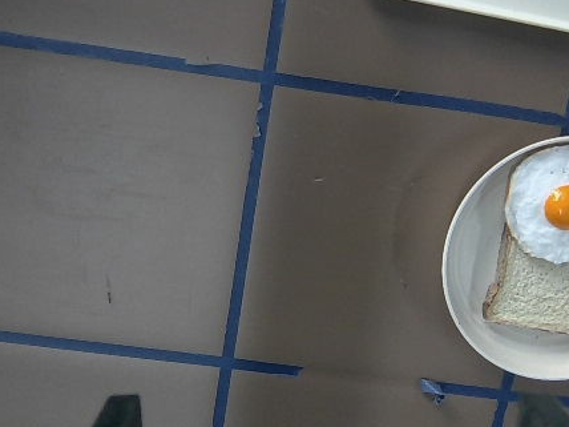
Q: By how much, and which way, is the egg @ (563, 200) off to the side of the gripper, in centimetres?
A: right: 20.4
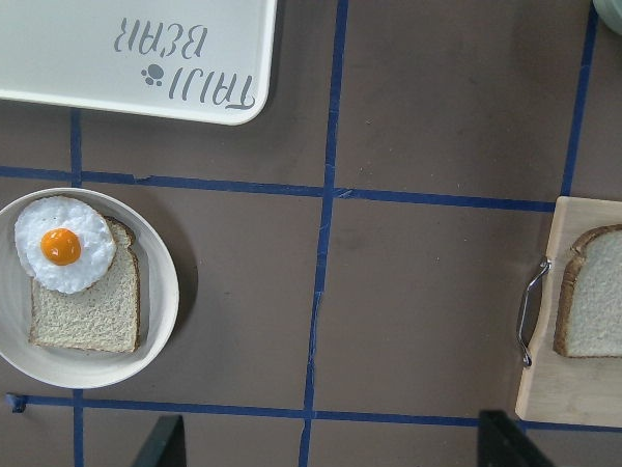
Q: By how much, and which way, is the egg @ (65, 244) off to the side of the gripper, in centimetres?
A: left: 22.2
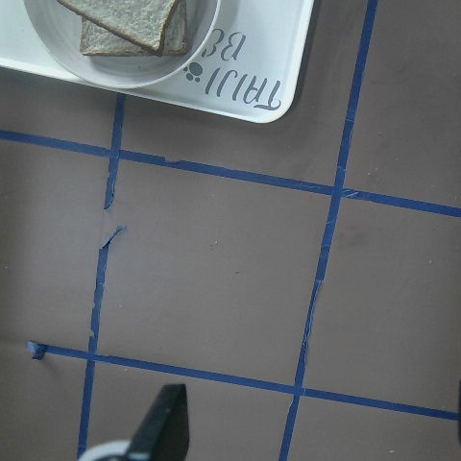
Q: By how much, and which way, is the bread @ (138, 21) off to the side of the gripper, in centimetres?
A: left: 15.5
